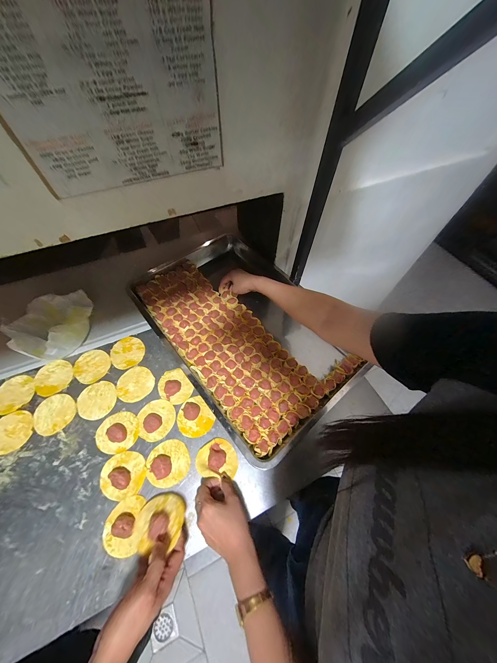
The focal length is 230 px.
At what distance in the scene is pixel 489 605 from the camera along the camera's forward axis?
12.3 cm

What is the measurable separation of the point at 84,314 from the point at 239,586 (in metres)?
0.630

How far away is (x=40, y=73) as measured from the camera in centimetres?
25.6

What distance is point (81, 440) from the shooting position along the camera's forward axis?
476 mm

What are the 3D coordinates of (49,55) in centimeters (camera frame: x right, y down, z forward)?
(-21.9, -30.3, 25.0)

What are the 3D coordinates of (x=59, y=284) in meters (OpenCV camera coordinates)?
(-0.597, -0.148, 0.719)

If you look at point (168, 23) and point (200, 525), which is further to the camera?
point (200, 525)

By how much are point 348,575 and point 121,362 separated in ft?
1.853

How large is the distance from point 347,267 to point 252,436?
2.521 ft

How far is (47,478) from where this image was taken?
439 millimetres

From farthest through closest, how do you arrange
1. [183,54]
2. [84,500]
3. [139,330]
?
1. [139,330]
2. [84,500]
3. [183,54]

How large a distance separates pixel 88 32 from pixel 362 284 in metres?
1.042

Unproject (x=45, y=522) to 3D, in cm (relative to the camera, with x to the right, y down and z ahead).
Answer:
(-36.2, 33.9, 40.5)

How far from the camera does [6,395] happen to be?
1.677 feet

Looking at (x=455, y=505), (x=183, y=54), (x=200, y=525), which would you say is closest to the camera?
(x=455, y=505)

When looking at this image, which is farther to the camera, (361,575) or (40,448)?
(40,448)

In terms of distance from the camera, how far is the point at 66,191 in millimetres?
348

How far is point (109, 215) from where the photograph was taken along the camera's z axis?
40.3 centimetres

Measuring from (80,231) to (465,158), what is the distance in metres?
1.002

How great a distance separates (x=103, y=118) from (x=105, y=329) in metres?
0.472

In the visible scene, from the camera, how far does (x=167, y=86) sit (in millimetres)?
305

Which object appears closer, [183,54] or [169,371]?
[183,54]

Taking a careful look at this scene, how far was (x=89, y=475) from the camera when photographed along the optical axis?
1.459ft
